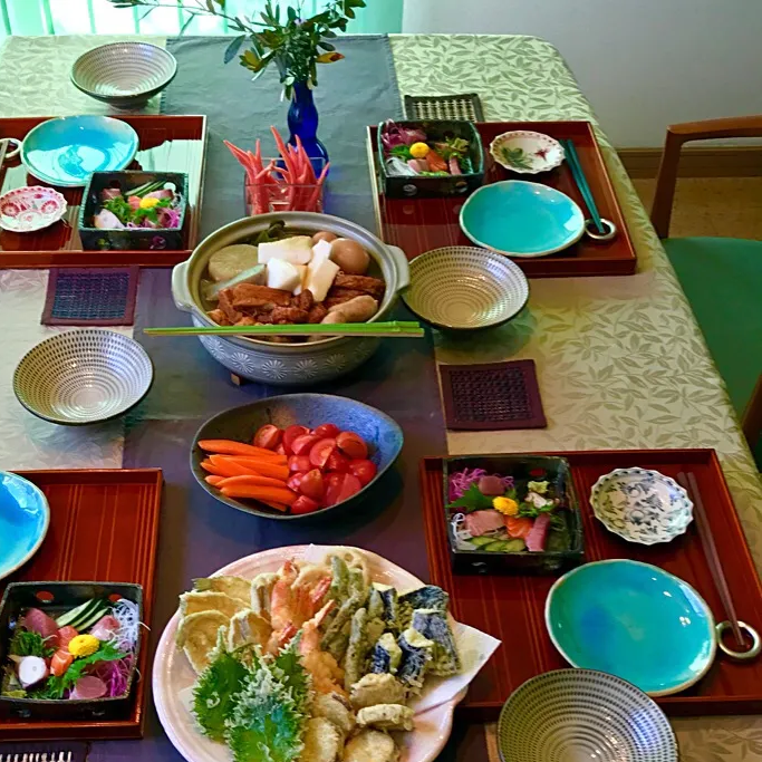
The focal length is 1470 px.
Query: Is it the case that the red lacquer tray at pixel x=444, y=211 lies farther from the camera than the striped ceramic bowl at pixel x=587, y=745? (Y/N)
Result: Y
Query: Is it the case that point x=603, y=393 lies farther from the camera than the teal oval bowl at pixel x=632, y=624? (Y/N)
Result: Y
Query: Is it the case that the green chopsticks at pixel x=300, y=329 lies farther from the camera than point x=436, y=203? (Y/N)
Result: N
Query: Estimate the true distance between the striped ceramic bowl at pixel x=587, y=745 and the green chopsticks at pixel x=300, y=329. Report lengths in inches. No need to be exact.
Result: 23 in
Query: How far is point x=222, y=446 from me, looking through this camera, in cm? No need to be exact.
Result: 164 cm
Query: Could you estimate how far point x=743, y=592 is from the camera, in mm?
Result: 1551 mm
